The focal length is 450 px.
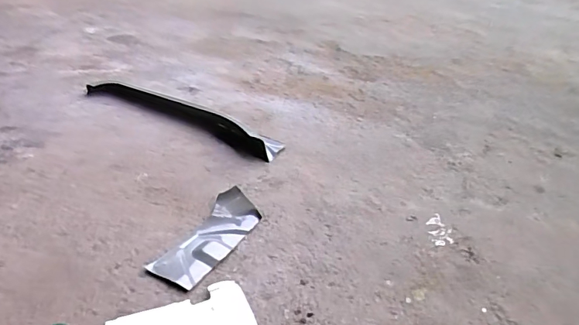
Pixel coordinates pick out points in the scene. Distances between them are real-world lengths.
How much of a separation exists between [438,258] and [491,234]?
184 mm

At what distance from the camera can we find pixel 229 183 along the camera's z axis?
1.229 metres

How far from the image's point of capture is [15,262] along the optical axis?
90.2cm

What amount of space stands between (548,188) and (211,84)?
1272 mm

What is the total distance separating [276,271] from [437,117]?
42.54 inches

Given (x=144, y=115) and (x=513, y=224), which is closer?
(x=513, y=224)

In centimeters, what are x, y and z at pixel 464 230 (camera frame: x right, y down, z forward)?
(43.5, 16.9, 111.9)

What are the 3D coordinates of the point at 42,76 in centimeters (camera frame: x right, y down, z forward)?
(-99.5, -34.4, 180.8)

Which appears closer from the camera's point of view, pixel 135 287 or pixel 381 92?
pixel 135 287

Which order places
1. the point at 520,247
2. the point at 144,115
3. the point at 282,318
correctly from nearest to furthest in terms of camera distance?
the point at 282,318 → the point at 520,247 → the point at 144,115

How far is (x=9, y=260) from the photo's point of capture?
904 millimetres

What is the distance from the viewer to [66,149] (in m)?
1.299

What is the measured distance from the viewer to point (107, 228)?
101.3 cm

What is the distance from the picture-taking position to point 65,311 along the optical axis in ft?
2.673

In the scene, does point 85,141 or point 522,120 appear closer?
point 85,141

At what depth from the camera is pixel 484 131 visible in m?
1.697

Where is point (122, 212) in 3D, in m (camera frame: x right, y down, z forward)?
(-0.401, 0.120, 1.081)

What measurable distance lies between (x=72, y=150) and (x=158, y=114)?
0.338 m

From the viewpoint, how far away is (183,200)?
1149 millimetres

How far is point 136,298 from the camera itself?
858 millimetres

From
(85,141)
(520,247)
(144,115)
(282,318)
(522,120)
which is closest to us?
(282,318)

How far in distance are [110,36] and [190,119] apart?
116.5 cm

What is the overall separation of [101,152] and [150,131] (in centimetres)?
19.4
